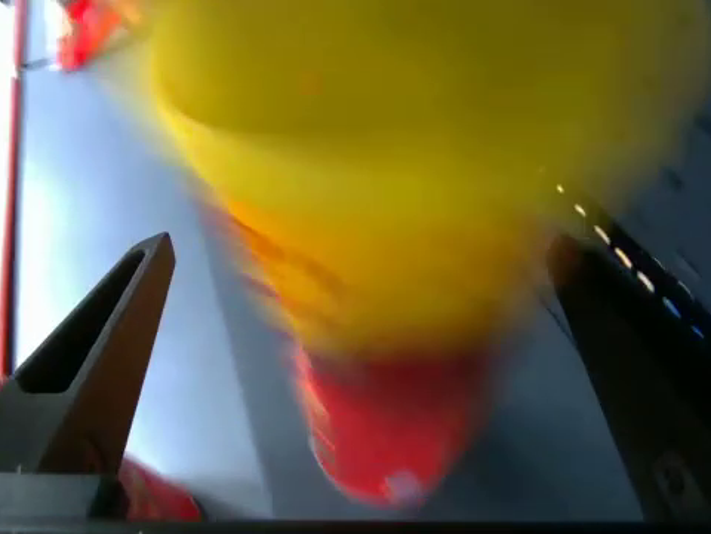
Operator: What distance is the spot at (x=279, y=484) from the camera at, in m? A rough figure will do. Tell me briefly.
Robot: 0.22 m.
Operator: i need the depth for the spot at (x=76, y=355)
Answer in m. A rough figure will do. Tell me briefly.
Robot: Depth: 0.09 m.
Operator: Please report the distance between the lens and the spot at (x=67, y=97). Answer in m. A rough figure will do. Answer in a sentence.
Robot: It's about 0.41 m away.
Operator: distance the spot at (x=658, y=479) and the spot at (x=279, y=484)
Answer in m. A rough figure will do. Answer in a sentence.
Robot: It comes to 0.18 m.
